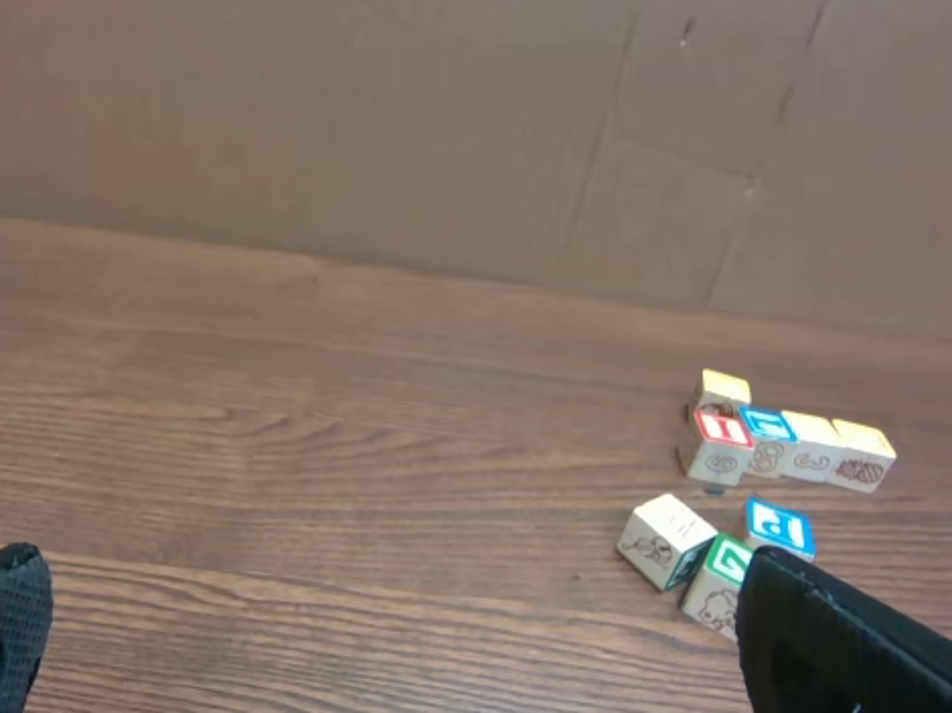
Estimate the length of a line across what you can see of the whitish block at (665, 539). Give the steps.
Physical span ≈ 3.9 cm
Edge pixels: (637, 568), (693, 512)
Span in pixels = √((693 - 637)² + (568 - 512)²) = 79 px
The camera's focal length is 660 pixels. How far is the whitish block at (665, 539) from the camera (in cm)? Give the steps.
Distance from the camera = focal length · physical span / span in pixels = 660 · 3.9 / 79 = 32.6 cm
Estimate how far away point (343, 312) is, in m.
0.520
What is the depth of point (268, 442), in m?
0.374
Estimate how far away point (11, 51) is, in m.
0.541
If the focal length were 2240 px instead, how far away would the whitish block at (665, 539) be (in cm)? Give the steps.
Distance from the camera = focal length · physical span / span in pixels = 2240 · 3.9 / 79 = 110.6 cm
